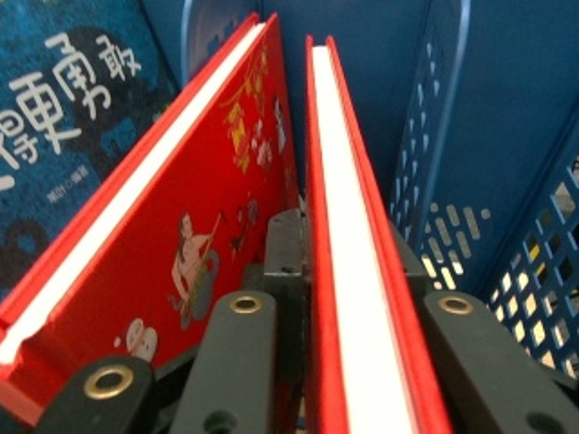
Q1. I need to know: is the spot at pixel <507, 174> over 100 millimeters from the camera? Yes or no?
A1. yes

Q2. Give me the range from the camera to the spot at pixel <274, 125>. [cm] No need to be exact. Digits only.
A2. 18

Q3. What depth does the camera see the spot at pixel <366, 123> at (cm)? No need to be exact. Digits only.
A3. 22

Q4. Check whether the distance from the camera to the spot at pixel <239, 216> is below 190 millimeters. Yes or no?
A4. yes

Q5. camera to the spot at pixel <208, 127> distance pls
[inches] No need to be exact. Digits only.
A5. 5

